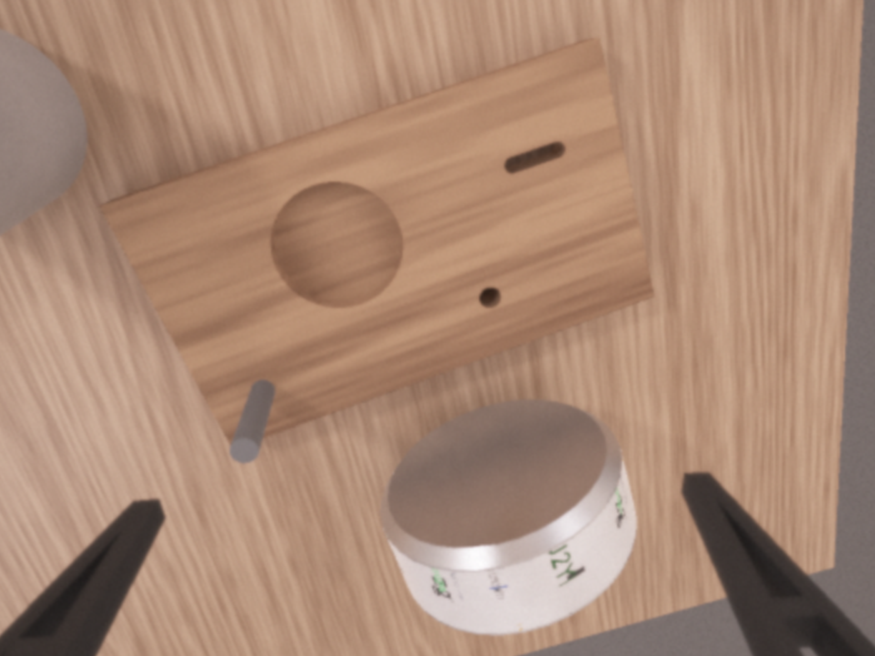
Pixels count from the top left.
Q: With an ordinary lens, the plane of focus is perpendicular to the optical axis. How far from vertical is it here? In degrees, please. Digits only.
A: 68
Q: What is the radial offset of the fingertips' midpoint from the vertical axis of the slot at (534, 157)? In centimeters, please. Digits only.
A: 6.5
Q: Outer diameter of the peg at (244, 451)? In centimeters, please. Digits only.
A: 0.8
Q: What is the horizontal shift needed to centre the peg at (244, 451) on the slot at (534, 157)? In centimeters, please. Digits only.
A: 12.4
